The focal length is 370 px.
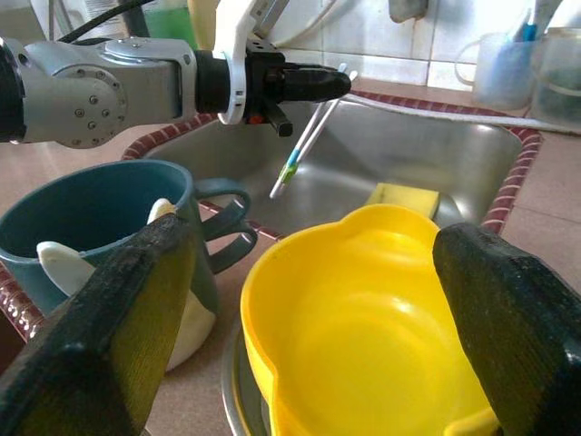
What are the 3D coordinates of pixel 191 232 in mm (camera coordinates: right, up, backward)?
(-26, -5, -95)

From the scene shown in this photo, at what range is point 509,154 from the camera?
16.27 inches

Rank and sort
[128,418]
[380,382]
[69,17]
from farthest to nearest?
[69,17]
[380,382]
[128,418]

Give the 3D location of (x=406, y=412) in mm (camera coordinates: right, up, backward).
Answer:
(46, -80, -145)

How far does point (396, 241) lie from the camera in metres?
0.197

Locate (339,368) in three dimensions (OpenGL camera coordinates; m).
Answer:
(0.022, -0.070, -0.164)

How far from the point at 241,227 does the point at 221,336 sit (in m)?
0.065

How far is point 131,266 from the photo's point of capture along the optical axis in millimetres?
70

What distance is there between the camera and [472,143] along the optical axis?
46.6cm

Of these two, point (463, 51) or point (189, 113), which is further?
point (463, 51)

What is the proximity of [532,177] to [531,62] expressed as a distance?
0.573 ft

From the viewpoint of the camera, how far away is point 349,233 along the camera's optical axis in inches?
7.72

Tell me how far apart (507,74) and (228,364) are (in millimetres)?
454

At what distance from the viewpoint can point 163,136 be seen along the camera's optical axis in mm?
495

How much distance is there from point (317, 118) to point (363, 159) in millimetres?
223

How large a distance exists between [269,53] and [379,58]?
1.182 ft

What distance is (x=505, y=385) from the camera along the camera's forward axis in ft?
0.228

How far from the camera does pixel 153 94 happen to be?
259mm

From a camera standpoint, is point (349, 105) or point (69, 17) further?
point (69, 17)

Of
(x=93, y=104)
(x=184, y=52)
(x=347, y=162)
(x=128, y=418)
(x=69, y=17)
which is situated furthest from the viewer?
(x=69, y=17)

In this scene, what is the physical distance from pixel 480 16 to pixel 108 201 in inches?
20.04

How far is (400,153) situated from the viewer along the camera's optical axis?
1.791ft

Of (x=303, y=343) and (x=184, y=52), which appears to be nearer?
(x=303, y=343)
